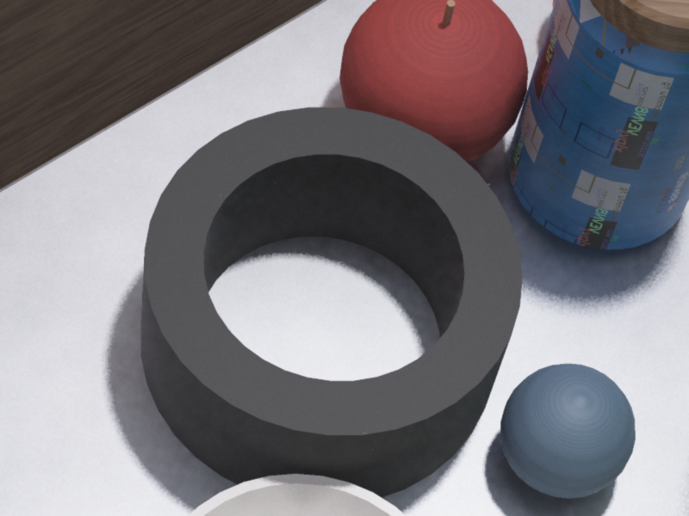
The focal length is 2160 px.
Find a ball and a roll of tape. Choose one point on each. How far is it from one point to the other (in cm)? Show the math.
Ball: pixel (567, 430), depth ~ 61.8 cm
Roll of tape: pixel (351, 200), depth ~ 66.7 cm
Difference in the image plane ~ 9.1 cm
Depth difference = 66.7 - 61.8 = 4.9 cm
Total distance = sqrt(difference in the image plane**2 + depth difference**2) = sqrt(9.1**2 + 4.9**2) = 10.3 cm
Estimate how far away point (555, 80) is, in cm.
63.9
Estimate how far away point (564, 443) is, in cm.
61.9
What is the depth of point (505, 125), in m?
0.678
